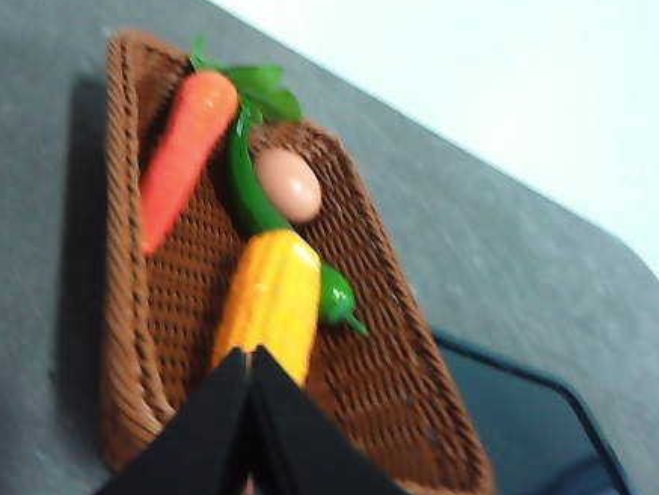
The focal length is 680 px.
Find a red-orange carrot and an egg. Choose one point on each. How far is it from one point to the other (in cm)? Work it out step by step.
Red-orange carrot: pixel (186, 156), depth: about 38.4 cm
Egg: pixel (288, 184), depth: about 45.9 cm
Difference across the image: about 6.4 cm
Depth difference = 45.9 - 38.4 = 7.5 cm
Distance = sqrt(difference across the image^2 + depth difference^2) = sqrt(6.4^2 + 7.5^2) = 9.9 cm
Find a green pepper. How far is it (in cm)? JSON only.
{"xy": [337, 298], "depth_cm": 39.2}
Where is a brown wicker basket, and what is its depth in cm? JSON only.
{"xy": [145, 337], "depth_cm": 24.9}
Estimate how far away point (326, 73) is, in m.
0.833
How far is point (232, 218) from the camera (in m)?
0.442
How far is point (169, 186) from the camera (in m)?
0.369
